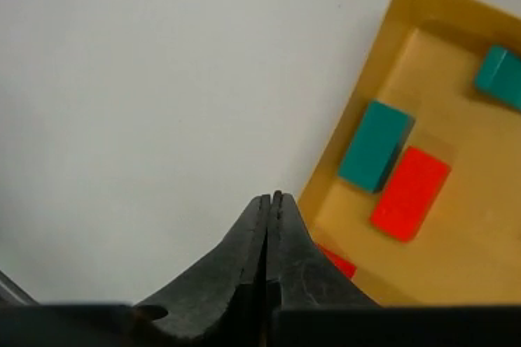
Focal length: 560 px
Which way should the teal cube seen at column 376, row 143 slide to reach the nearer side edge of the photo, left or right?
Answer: right
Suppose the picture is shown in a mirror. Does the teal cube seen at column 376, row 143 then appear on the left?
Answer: yes
